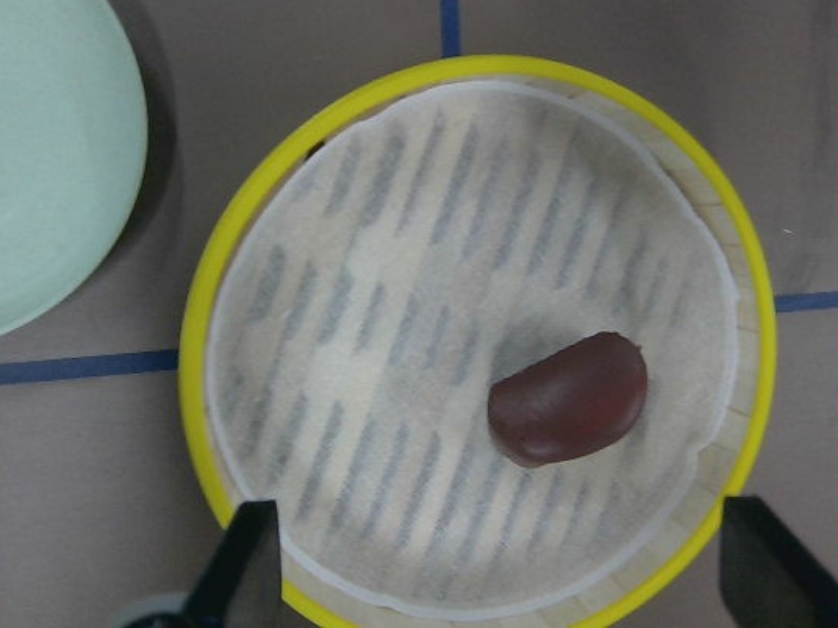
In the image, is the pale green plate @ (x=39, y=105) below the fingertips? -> No.
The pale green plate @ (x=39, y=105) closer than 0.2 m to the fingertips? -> No.
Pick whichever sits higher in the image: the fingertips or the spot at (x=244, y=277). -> The spot at (x=244, y=277).
